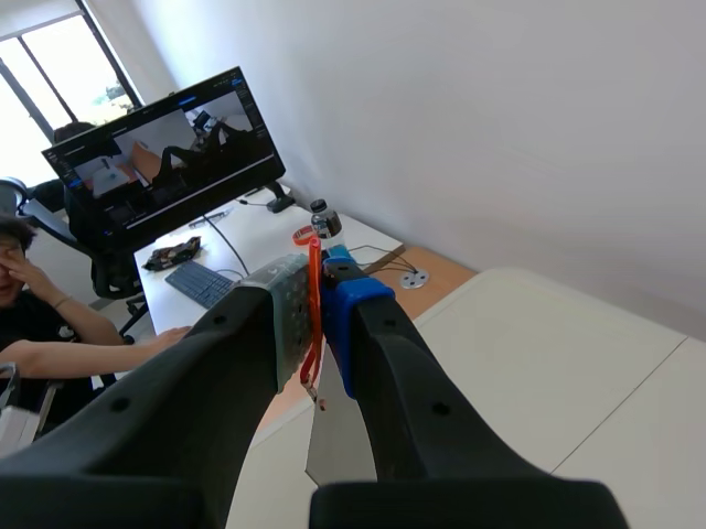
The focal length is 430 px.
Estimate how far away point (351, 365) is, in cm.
10.7
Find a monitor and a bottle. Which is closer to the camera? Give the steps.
Monitor: at (148, 171), depth ≈ 131.2 cm
Bottle: at (327, 225), depth ≈ 107.8 cm
Comparison: 107.8 < 131.2
Closer: bottle
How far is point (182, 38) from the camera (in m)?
1.967
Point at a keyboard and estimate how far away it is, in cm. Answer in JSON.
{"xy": [196, 281], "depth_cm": 140.5}
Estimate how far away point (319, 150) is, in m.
1.399
